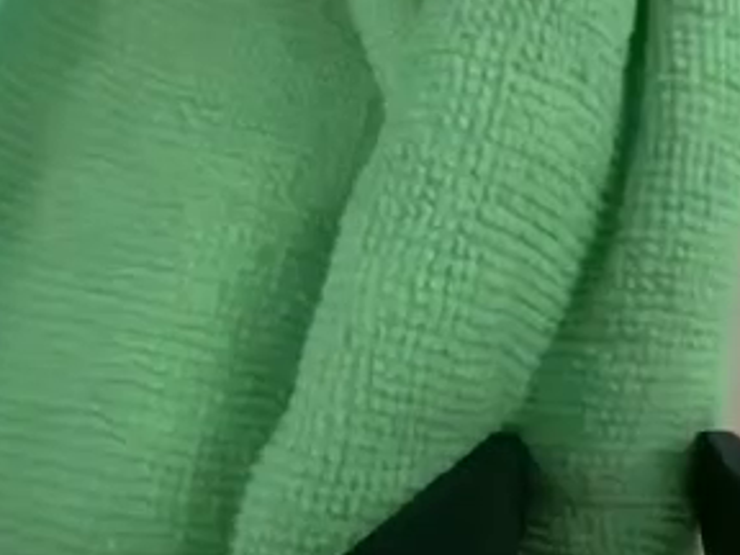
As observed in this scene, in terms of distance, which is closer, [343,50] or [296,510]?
[296,510]

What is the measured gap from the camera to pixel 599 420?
0.102 meters

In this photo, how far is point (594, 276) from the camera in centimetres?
10.6

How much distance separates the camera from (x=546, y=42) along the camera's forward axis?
0.106m

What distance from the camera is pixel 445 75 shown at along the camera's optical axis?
10.7 cm

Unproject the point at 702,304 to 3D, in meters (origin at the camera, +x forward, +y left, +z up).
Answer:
(0.102, -0.043, -0.003)

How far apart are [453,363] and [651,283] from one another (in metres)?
0.028

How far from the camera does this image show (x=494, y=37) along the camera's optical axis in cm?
10.7

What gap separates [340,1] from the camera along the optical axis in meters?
0.133

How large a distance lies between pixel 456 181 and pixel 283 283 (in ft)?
0.110

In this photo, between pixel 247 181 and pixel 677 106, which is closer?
pixel 677 106

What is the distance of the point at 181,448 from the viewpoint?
11.9 cm

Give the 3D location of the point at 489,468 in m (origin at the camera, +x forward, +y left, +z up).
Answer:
(0.091, -0.013, -0.021)

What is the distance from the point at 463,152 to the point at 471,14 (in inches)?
0.74

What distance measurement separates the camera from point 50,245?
127 mm

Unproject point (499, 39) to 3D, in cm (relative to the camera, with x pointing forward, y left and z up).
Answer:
(10.6, -1.7, 3.0)

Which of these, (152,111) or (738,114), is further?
(152,111)

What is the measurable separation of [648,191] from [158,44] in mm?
77

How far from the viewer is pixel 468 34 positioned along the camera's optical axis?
0.353 ft

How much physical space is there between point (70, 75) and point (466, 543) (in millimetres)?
96

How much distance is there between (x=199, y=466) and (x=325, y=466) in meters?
0.026
